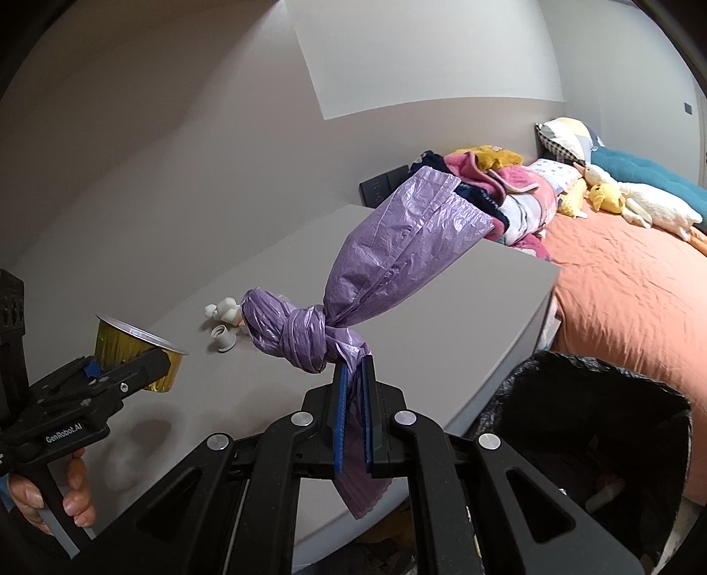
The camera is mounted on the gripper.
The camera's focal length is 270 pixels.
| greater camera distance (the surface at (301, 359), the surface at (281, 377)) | The surface at (281, 377) |
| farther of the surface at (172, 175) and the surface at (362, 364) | The surface at (172, 175) |
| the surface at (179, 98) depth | 32 centimeters |
